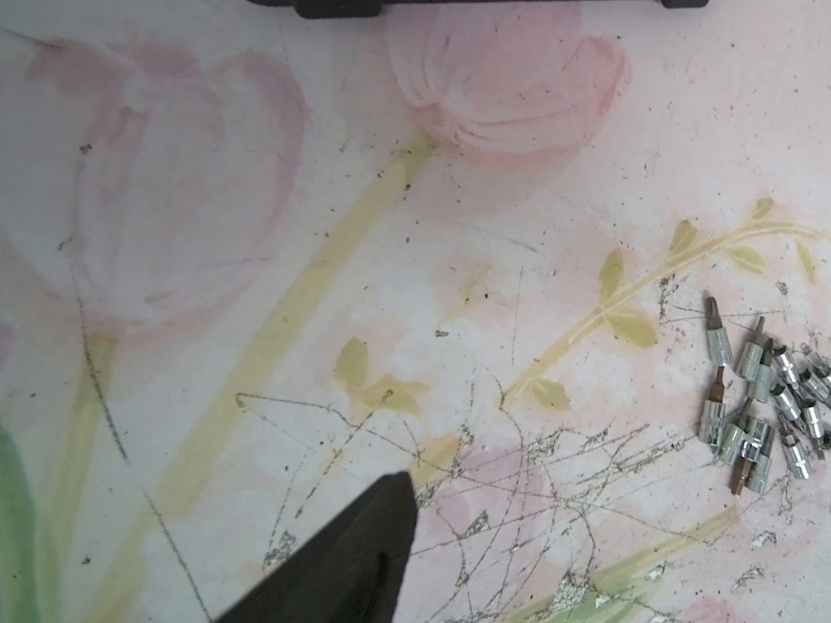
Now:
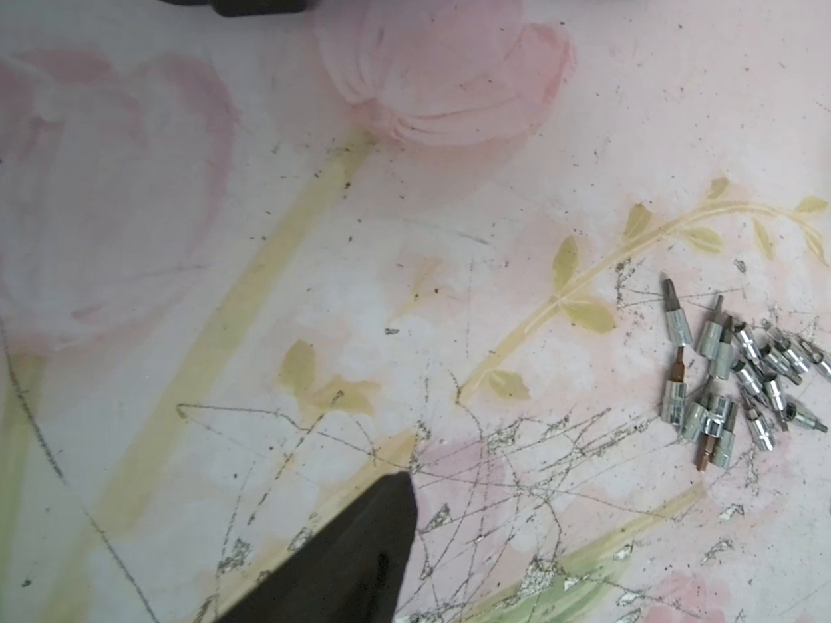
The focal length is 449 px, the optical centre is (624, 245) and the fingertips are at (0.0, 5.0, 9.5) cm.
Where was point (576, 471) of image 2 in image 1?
[612, 486]
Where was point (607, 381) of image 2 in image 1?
[646, 396]
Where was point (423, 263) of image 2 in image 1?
[475, 268]
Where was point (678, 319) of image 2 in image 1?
[719, 338]
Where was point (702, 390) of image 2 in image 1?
[740, 412]
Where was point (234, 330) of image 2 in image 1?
[294, 324]
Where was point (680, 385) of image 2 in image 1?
[719, 406]
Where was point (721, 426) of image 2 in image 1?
[758, 450]
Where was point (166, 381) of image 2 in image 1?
[228, 370]
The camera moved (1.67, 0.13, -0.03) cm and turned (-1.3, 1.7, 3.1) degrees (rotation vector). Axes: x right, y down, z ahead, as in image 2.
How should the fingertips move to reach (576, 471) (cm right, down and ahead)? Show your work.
Same point in image 1: (612, 486)
Lens distortion: small
With the camera's turn undone = (612, 486) rotated by (1.3, -1.7, -3.1) degrees = (612, 474)
Parallax in x = 612 - 576 = 36 px
Pixels from centre = 612 - 624 = -12 px
Depth = (focal length * move right - pixels from centre * move ahead) / parallax = (449 * 1.67 - (-12) * (-0.03)) / 36 = (749.83 - 0.36) / 36 = 749.47 / 36 = 20.8 cm
Right of the camera: about -2.2 cm
Down from the camera: about 9.8 cm
From the fingertips = (right, down, depth) - fingertips = (-2.2, 9.8, 20.8) - (0.0, 5.0, 9.5) = (-2.2, 4.8, 11.3) cm
Between the fingers? no
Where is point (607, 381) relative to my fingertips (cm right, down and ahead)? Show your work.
Same point in image 1: (646, 396)
Lens distortion: small
With the camera's turn undone = (646, 396) rotated by (1.3, -1.7, -3.1) degrees = (640, 384)
Parallax in x = 640 - 607 = 33 px
Pixels from centre = 640 - 624 = 16 px
Depth = (focal length * move right - pixels from centre * move ahead) / parallax = (449 * 1.67 - 16 * (-0.03)) / 33 = (749.83 - (-0.48)) / 33 = 750.31 / 33 = 22.7 cm
Right of the camera: about -0.9 cm
Down from the camera: about 6.4 cm
From the fingertips = (right, down, depth) - fingertips = (-0.9, 6.4, 22.7) - (0.0, 5.0, 9.5) = (-0.9, 1.4, 13.2) cm
Between the fingers? no
